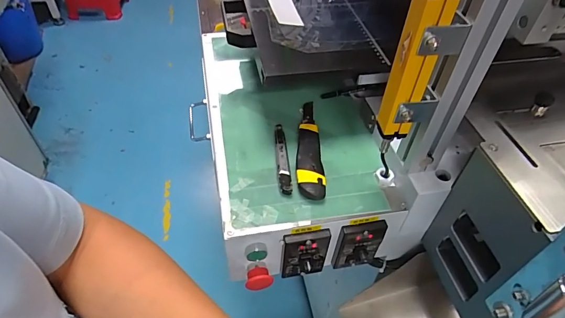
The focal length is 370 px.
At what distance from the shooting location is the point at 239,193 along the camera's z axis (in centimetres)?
50.2

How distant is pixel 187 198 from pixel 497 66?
1638mm

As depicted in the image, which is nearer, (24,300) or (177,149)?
(24,300)

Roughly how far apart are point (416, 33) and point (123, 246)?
32.7 cm

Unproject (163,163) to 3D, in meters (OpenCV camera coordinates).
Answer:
(-0.633, 0.024, 1.975)

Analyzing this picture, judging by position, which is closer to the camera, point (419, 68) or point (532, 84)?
point (419, 68)

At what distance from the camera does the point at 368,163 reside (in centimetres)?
54.4

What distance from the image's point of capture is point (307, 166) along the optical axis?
1.694 feet

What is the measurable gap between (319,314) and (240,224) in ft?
2.244

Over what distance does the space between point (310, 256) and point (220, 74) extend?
2.007 feet

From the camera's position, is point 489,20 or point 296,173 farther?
point 296,173

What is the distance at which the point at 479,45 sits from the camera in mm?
357

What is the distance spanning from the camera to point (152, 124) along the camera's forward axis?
203.1 centimetres

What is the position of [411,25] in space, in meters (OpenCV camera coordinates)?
(0.119, -0.123, 0.341)

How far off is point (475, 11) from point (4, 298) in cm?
42.6

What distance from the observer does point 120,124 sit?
2011mm

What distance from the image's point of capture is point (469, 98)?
404 millimetres

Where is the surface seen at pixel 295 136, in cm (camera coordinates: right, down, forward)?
(2.0, -3.6, 58.9)

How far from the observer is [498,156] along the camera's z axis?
41.0 centimetres

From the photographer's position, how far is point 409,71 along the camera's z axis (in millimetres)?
374

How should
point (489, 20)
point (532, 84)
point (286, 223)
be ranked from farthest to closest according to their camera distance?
point (532, 84) → point (286, 223) → point (489, 20)

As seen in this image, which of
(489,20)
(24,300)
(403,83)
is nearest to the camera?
(24,300)

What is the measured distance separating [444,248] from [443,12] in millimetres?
344
